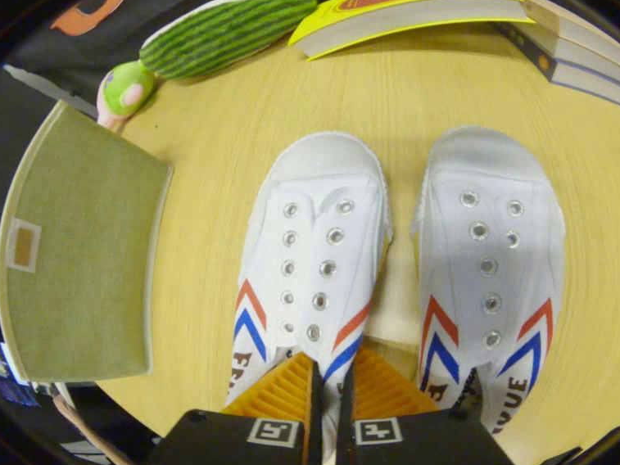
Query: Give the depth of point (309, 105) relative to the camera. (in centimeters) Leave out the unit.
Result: 22.7
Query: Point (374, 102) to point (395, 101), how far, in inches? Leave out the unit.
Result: 0.8
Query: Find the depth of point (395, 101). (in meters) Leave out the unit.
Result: 0.196
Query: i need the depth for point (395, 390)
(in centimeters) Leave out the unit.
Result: 8.4
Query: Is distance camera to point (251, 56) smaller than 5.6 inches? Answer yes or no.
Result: no
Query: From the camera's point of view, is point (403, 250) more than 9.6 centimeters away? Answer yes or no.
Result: yes
